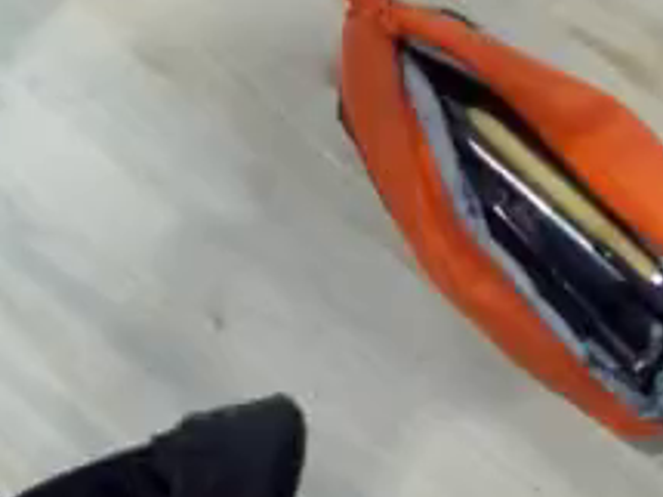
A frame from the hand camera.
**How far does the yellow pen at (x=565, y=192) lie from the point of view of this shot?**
484 mm

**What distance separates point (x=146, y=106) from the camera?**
584 mm

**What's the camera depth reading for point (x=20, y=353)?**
571 mm

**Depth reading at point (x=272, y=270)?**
551 mm

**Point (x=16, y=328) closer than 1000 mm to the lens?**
yes

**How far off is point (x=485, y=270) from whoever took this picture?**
477 mm

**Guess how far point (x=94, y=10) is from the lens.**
601 mm

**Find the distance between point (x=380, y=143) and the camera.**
505 mm

